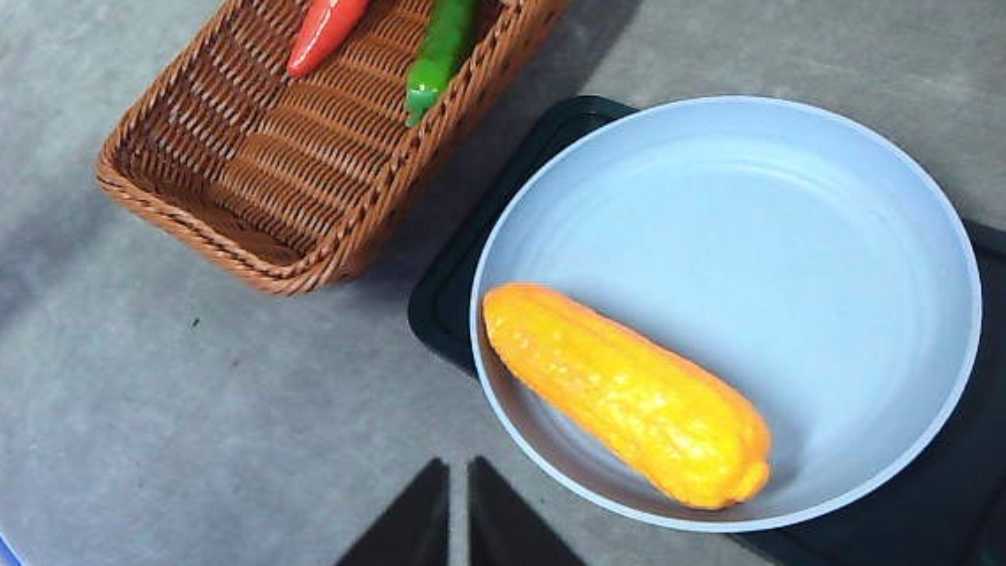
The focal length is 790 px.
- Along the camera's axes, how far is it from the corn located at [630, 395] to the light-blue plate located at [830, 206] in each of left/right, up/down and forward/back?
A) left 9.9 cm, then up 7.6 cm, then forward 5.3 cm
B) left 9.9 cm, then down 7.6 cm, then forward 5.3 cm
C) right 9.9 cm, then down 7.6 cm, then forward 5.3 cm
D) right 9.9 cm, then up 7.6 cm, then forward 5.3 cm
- D)
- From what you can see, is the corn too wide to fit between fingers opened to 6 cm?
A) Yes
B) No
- B)
